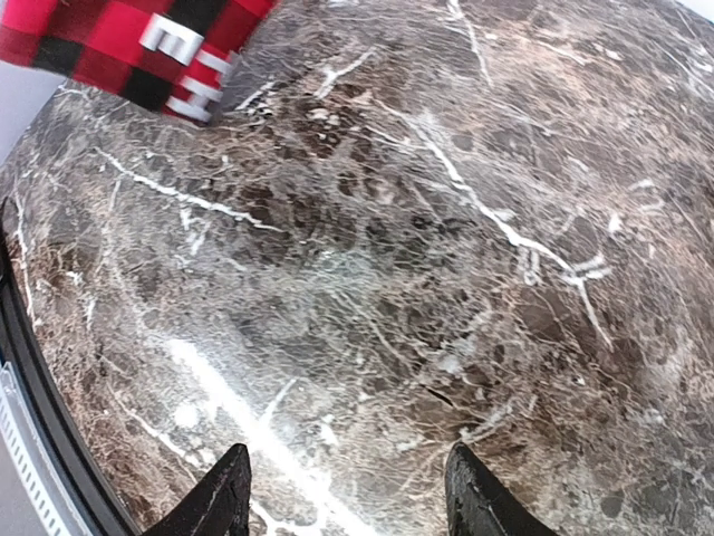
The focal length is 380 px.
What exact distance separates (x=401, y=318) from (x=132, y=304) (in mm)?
207

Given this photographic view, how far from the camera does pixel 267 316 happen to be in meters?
0.237

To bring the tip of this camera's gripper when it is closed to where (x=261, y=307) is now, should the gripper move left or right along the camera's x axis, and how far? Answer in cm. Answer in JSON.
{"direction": "left", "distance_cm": 5.5}

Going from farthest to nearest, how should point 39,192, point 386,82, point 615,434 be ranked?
point 39,192
point 386,82
point 615,434

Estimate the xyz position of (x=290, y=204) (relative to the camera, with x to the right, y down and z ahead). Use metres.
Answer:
(-0.038, -0.044, 0.257)

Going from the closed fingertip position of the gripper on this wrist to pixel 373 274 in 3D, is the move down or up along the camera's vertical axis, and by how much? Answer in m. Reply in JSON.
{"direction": "up", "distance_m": 0.049}

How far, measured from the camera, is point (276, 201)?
0.261 m

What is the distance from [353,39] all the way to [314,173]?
142 mm

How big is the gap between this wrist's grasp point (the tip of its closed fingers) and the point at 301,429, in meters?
0.127

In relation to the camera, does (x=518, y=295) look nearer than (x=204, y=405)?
Yes

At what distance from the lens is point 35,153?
398mm

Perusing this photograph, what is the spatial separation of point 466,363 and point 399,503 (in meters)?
0.088

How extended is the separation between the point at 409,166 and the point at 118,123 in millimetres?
325

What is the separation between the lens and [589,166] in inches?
8.37

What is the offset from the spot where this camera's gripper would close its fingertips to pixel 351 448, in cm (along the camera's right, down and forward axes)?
(0.3, 4.9, 10.6)

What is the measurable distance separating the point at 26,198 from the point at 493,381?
54.9 centimetres

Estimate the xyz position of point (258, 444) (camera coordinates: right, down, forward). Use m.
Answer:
(-0.054, 0.108, 0.213)

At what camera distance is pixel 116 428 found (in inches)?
9.43

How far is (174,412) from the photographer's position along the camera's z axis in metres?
0.232

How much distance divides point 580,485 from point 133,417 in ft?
0.980

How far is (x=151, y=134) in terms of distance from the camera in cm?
32.4

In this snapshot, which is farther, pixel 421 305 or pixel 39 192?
pixel 39 192

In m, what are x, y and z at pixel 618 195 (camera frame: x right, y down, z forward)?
(0.177, -0.047, 0.202)

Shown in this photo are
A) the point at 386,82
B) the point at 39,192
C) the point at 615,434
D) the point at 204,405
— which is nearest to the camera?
the point at 615,434

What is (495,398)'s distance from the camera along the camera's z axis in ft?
0.623

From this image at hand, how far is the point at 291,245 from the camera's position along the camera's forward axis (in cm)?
24.8

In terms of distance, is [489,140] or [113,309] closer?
[489,140]
